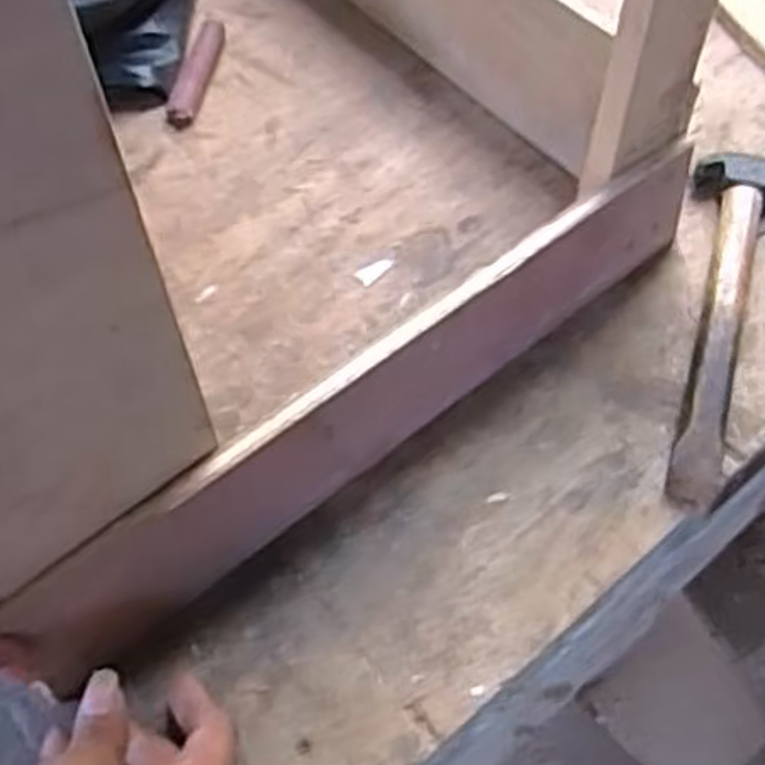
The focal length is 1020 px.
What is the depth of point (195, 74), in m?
0.759
